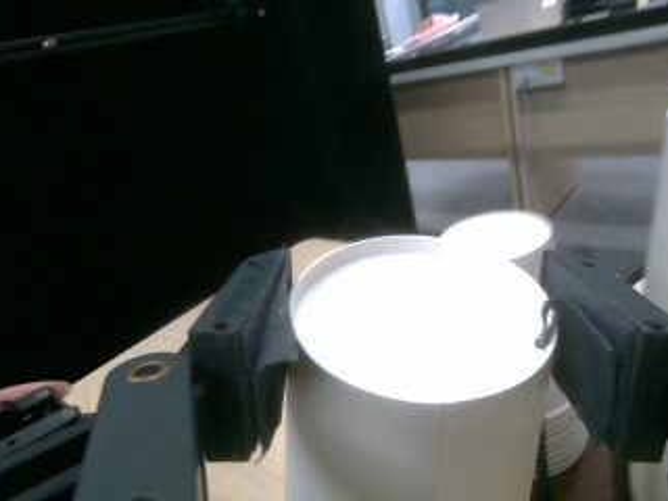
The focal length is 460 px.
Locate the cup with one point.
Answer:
(422, 366)

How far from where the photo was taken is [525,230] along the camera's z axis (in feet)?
0.678

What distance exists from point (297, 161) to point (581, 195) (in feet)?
4.328

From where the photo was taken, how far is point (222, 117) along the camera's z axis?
1349 mm

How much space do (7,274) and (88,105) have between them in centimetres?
42.6

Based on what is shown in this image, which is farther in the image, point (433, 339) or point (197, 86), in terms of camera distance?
point (197, 86)

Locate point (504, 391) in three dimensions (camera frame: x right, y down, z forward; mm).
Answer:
(28, 23, 71)

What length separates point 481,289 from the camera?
9.5 centimetres

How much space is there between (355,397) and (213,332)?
0.081 feet

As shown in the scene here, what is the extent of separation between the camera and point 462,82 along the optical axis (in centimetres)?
166.4

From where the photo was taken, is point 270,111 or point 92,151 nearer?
point 92,151

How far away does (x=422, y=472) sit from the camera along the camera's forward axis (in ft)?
0.242

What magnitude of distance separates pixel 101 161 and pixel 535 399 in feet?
4.122

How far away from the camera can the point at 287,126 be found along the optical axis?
147.0 centimetres

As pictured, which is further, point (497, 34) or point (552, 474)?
point (497, 34)

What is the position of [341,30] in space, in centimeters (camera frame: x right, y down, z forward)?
(2.4, -64.3, 132.3)

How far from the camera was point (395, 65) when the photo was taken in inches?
51.37

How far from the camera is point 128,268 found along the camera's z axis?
1214 millimetres
